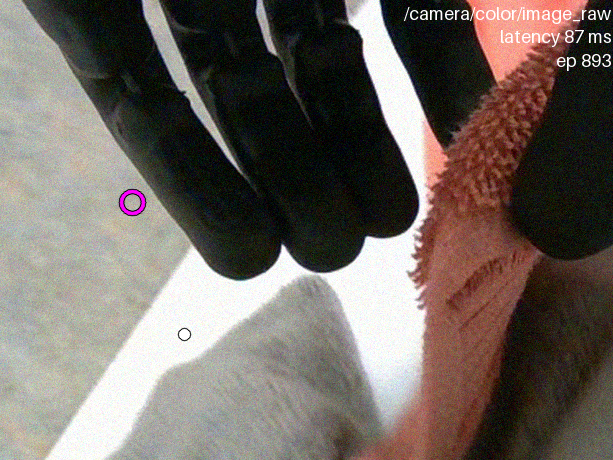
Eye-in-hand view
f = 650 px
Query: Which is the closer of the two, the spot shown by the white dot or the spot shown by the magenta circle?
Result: For the spot shown by the white dot versus the spot shown by the magenta circle, closer to the camera is the spot shown by the white dot.
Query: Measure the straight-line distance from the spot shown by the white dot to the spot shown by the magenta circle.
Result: Taking depth into account, the spot shown by the white dot and the spot shown by the magenta circle are 15.1 cm apart.
